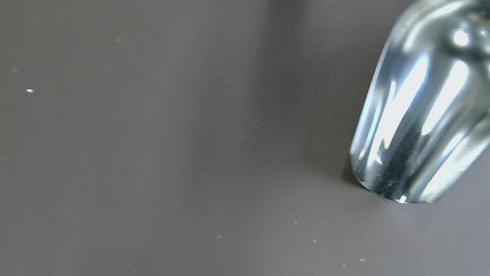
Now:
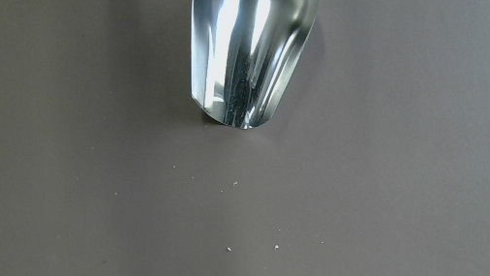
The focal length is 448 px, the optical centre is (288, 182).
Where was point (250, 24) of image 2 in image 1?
[438, 89]
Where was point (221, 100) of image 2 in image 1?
[379, 164]
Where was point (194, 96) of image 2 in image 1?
[352, 150]
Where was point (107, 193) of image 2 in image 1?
[210, 231]
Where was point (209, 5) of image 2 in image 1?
[401, 56]
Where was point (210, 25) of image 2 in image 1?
[395, 77]
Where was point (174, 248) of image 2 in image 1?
out of view
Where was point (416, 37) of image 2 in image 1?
out of view
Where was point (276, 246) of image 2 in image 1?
out of view
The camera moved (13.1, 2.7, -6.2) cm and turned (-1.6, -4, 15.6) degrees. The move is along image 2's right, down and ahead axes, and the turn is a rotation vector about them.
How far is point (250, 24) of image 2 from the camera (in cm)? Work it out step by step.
Match in image 1: (438, 89)
Lens distortion: small
With the camera's turn undone = (438, 89) rotated by (1.6, 4, -15.6) degrees = (441, 31)
Parallax in x = 441 - 250 = 191 px
Pixels from centre = 441 - 288 = 153 px
Depth = (focal length * move right - pixels from centre * move ahead) / parallax = (448 * 13.1 - 153 * (-6.2)) / 191 = (5868.8 - (-948.6)) / 191 = 6817.4 / 191 = 35.7 cm
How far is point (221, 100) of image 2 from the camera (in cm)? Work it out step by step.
Match in image 1: (379, 164)
Lens distortion: small
With the camera's turn undone = (379, 164) rotated by (1.6, 4, -15.6) degrees = (402, 123)
Parallax in x = 402 - 221 = 181 px
Pixels from centre = 402 - 288 = 114 px
Depth = (focal length * move right - pixels from centre * move ahead) / parallax = (448 * 13.1 - 114 * (-6.2)) / 181 = (5868.8 - (-706.8)) / 181 = 6575.6 / 181 = 36.3 cm
